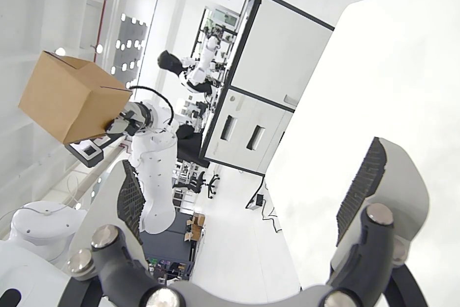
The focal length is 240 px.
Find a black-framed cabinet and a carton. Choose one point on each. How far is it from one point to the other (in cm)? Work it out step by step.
Black-framed cabinet: at (257, 93), depth ≈ 102.6 cm
Carton: at (72, 100), depth ≈ 27.4 cm
Offset across the image ≈ 27.8 cm
Depth offset = 102.6 - 27.4 = 75.2 cm
Total distance = √(offset across the image² + depth offset²) = √(27.8² + 75.2²) = 80.2 cm
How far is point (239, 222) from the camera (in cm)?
295.4
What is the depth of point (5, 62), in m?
3.13
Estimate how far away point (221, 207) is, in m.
3.92
